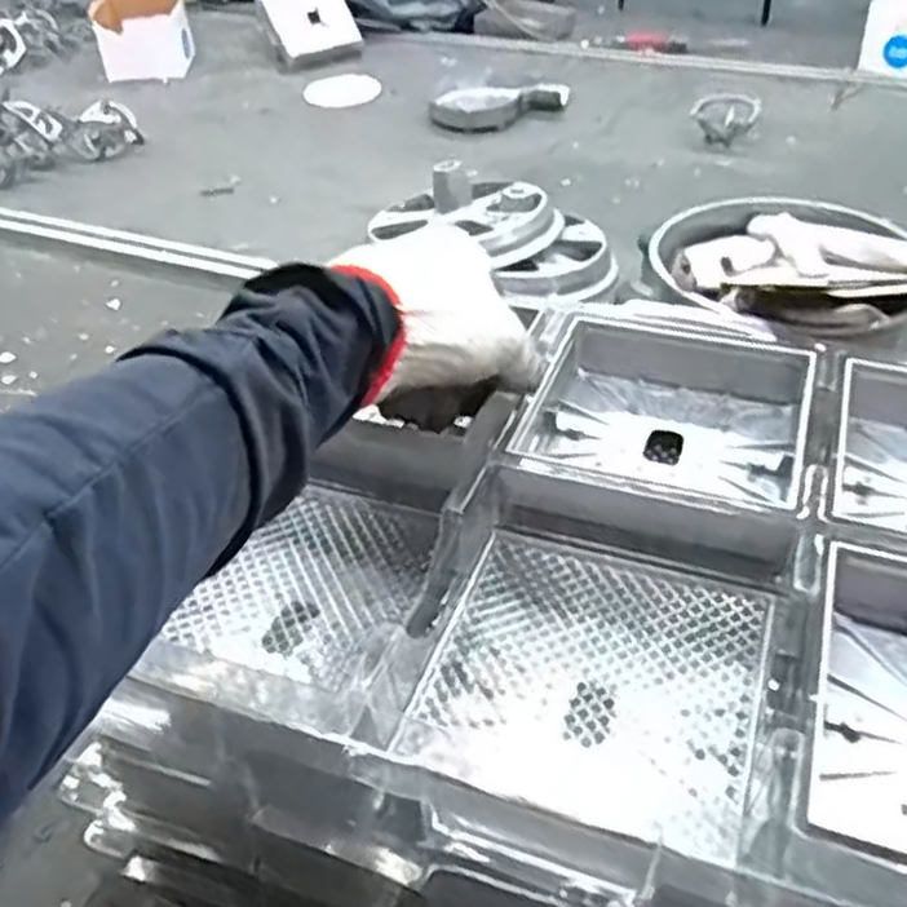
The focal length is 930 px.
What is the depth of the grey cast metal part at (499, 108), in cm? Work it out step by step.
Edge pixels: (428, 112), (569, 101)
Real size ≈ 20.7 cm
Apparent size = √((569 − 428)² + (112 − 101)²) = 141 px
Distance = focal length × real size ÷ apparent size = 930 × 20.7 ÷ 141 = 136.5 cm
